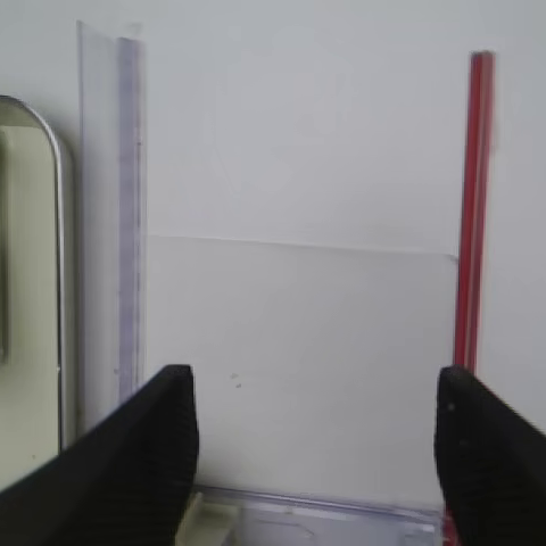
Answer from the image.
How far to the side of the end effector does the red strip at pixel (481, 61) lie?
7.4cm right.
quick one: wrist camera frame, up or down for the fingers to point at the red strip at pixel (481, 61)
Up.
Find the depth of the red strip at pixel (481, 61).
About 24.6cm.
